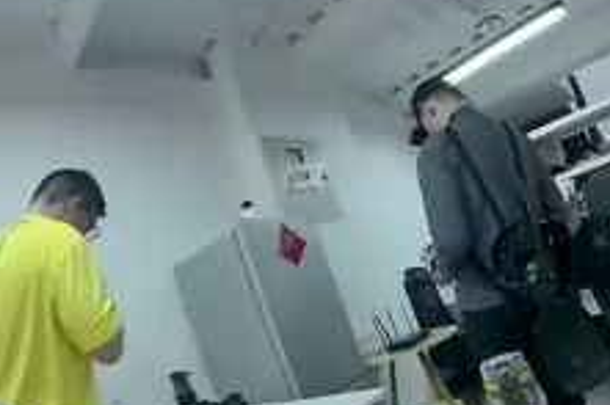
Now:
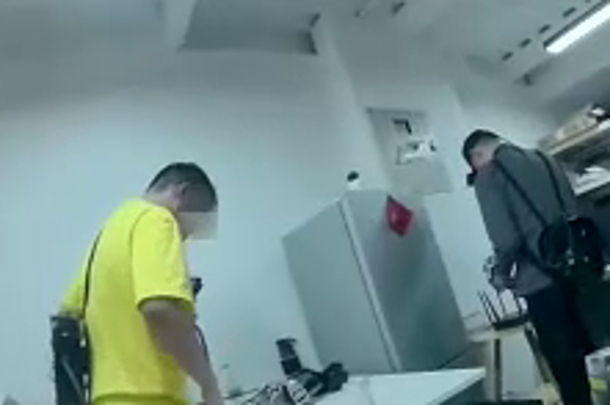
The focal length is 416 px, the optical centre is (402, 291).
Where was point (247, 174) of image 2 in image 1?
[138, 200]
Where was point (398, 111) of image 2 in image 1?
[291, 140]
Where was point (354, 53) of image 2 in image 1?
[249, 81]
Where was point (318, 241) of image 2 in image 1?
[212, 270]
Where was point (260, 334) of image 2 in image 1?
[152, 368]
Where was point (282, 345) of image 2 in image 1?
[176, 379]
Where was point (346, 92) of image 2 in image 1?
[239, 119]
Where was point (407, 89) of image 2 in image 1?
[300, 119]
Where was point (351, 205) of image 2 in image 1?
[246, 233]
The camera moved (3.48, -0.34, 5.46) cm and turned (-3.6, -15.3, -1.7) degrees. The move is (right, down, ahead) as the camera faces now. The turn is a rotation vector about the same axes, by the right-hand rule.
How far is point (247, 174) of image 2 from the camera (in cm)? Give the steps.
Same point in image 1: (138, 200)
Lens distortion: too large to triangulate
Depth ≈ 203.6 cm
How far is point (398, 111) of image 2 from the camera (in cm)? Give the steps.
Same point in image 1: (291, 140)
Lens distortion: too large to triangulate
Depth ≈ 245.6 cm
